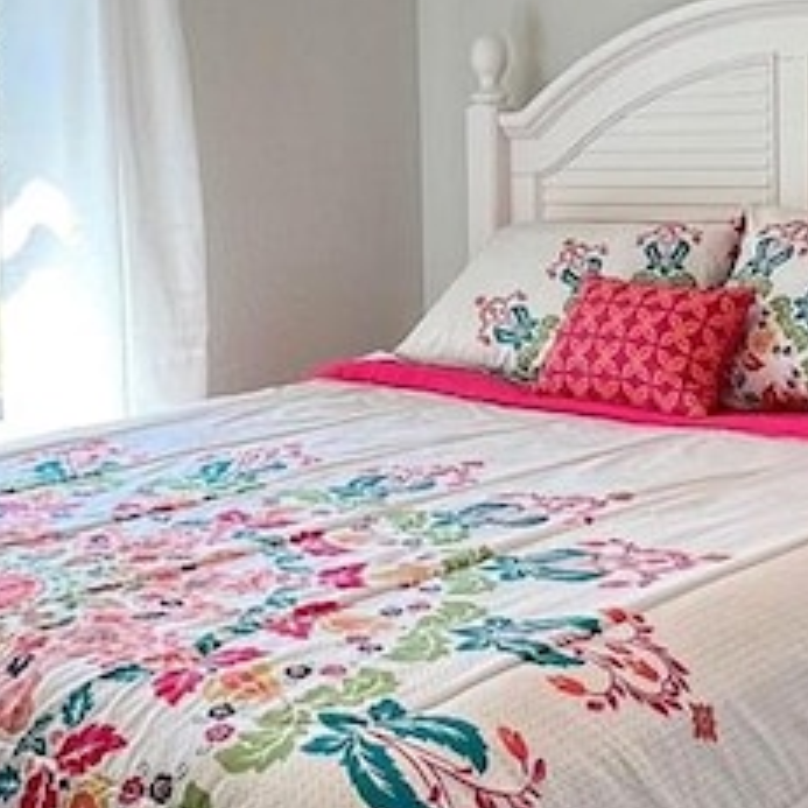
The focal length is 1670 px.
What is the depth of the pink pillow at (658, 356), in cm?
289.8
